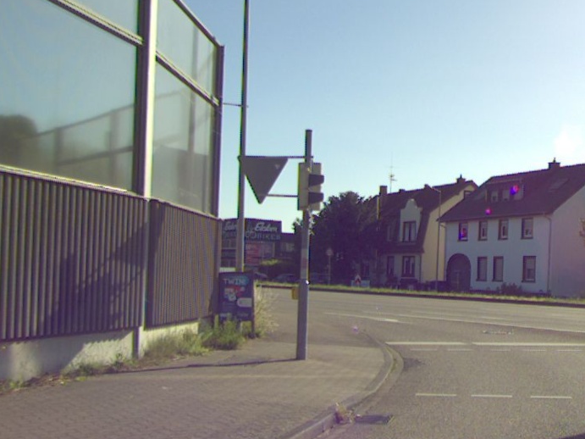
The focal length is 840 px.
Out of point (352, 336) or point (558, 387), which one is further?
point (352, 336)

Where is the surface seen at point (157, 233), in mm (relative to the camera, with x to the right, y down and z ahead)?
(-1866, 207, 12233)

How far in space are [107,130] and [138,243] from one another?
1.48 m

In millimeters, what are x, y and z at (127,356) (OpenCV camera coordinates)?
(-2166, 1763, 11485)

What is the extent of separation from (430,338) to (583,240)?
4658 centimetres

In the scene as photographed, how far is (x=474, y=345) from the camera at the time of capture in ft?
50.9

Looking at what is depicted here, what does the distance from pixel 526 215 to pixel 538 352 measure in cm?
4974

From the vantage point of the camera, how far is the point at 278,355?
13.0 metres

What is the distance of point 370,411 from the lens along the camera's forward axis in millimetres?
8850

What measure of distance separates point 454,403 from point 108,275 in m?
4.67

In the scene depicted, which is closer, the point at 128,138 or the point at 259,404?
the point at 259,404

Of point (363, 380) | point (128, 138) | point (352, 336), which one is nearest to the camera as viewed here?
point (363, 380)

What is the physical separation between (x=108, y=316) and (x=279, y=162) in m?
3.91

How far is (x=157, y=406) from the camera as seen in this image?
27.0 ft

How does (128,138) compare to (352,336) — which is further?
(352,336)

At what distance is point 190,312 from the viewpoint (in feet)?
45.6

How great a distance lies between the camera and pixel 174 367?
432 inches

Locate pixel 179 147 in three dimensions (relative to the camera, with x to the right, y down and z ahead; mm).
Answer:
(-1754, -1089, 13784)

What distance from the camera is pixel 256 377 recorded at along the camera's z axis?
10531 millimetres

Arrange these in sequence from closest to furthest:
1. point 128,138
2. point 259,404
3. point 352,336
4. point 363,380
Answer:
1. point 259,404
2. point 363,380
3. point 128,138
4. point 352,336

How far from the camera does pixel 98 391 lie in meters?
8.84

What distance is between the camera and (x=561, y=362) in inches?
507

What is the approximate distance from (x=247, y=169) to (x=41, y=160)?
418 centimetres
